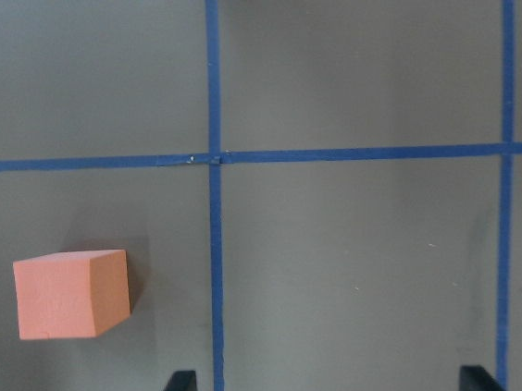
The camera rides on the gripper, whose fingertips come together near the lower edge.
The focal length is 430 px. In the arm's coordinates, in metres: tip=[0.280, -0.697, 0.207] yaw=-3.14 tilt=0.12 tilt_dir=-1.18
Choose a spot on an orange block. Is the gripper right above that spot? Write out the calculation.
Orange block: at (72, 295)
Spot straight below the gripper: (321, 292)
Gap right in the image ≈ -0.184 m
Gap up in the image ≈ 0.009 m
Image right, in the arm's axes = (cos(yaw), sin(yaw)) = (cos(-3.14), sin(-3.14)) = (-1.000, -0.002)
Image up, in the arm's axes = (-sin(yaw), cos(yaw)) = (0.002, -1.000)
Move = gap right × image right + gap up × image up = -0.184 × (-1.000, -0.002) + 0.009 × (0.002, -1.000) = (0.184, -0.009) m
Goal = tip + move = (0.280, -0.697) + (0.184, -0.009) = (0.464, -0.706) m
Length of the move = √(0.184² + (-0.009)²) = 0.184 m
Lined up (within 0.02 m)? 0.184 ≥ 0.02, so no
